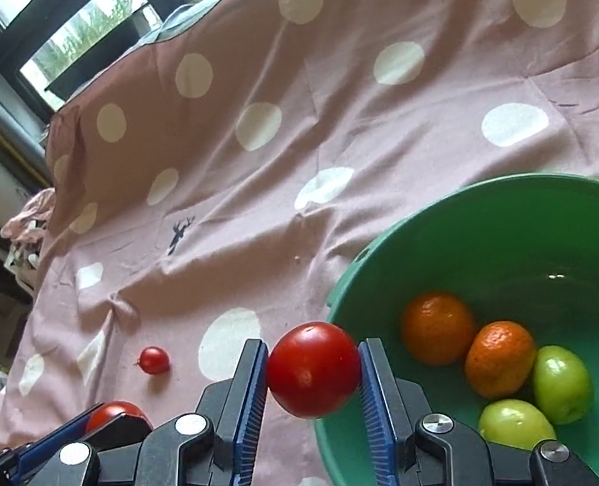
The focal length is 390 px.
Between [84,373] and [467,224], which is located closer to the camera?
[467,224]

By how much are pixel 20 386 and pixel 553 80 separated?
2.631 feet

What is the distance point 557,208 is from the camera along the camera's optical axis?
190 millimetres

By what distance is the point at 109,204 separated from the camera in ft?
2.13

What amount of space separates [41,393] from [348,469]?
0.47m

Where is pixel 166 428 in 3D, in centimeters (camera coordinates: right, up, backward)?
(-2.9, -4.0, -7.6)

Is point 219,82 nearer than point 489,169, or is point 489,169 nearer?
point 489,169

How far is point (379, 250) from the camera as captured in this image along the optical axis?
219mm

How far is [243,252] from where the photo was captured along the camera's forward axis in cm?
36.0

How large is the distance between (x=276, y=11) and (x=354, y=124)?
0.23 m

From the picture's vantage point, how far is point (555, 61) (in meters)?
0.33

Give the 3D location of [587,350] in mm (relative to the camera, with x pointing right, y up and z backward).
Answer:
(168, -63, -180)

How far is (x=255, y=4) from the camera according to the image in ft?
1.65

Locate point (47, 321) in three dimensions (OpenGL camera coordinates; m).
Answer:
(-0.402, -0.123, -0.526)

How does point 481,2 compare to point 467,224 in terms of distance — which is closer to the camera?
point 467,224

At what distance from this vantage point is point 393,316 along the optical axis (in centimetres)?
23.1

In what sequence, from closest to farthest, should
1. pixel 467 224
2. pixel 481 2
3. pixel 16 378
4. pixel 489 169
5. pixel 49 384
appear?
pixel 467 224 < pixel 489 169 < pixel 481 2 < pixel 49 384 < pixel 16 378

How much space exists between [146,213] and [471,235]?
1.590ft

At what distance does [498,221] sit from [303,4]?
439 mm

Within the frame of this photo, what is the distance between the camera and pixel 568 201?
0.600ft

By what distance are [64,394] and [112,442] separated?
0.38 metres

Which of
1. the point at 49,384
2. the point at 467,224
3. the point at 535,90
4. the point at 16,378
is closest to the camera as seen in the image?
the point at 467,224

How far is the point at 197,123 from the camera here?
0.58 metres
